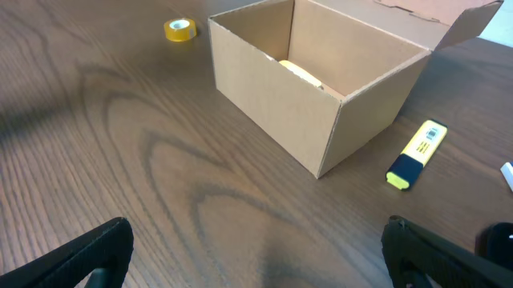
- When the yellow tape roll at x=179, y=27 is pulled away from the lid at x=435, y=23, which side of the yellow tape roll at x=179, y=27 goes last, right or left?
[A] right
[B] left
- A
- Trimming the image upward from its lower edge, which of the yellow tape roll at x=179, y=27 or the yellow highlighter at x=405, y=170 is the last to be trimmed off?
[A] the yellow highlighter
[B] the yellow tape roll
- B
- In a left-right mirrored copy of the photo, which side of the lid at x=435, y=23 is the yellow tape roll at x=179, y=27 on, left or right?
[A] right
[B] left
- A
- Assuming identical actual sizes, which would cover fewer pixels: the yellow tape roll at x=179, y=27 or the yellow highlighter at x=405, y=170?
[A] the yellow tape roll
[B] the yellow highlighter
- A
- If a background remover erased everything farther away than the nearer of the lid at x=435, y=23 and the yellow tape roll at x=179, y=27, would the lid at x=435, y=23 be erased?
[A] yes
[B] no
- B
- To back off from the yellow highlighter at x=405, y=170, should the gripper head right or left in the camera's view?
[A] left
[B] right
- A
